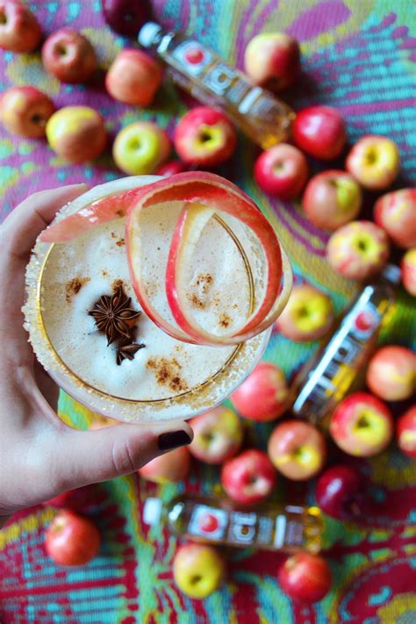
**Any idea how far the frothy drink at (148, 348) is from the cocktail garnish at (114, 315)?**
2.2 centimeters

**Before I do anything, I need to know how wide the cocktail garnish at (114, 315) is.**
2.3 centimeters

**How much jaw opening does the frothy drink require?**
10.2 centimeters

